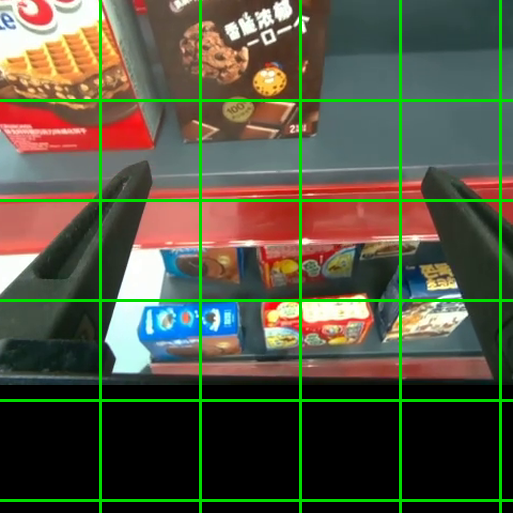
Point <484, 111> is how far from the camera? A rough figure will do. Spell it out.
nine inches
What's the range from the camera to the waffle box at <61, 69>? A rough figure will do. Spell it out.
seven inches
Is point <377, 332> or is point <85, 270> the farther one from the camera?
point <377, 332>
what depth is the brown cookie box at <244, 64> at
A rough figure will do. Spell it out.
seven inches
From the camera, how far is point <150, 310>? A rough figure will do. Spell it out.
eighteen inches
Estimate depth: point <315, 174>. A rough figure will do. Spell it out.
eight inches
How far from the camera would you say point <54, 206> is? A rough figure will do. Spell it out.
eight inches
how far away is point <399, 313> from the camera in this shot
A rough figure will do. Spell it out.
seventeen inches
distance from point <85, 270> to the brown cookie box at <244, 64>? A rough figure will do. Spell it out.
five inches
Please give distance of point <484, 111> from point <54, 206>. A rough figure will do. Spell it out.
eleven inches
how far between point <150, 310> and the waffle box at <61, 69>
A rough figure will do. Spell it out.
fourteen inches
